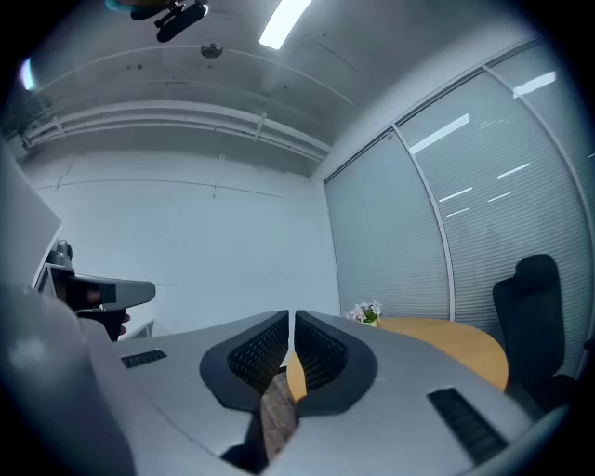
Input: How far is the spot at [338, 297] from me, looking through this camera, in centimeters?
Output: ~147.5 cm.
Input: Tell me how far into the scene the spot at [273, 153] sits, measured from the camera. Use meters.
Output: ~1.869 m.
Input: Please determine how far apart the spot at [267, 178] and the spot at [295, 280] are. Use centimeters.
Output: ~129.5 cm.
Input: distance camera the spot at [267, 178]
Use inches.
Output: ~66.9 in.
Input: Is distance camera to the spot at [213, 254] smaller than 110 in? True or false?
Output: True.
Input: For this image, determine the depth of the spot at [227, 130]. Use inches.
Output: ~47.6 in.
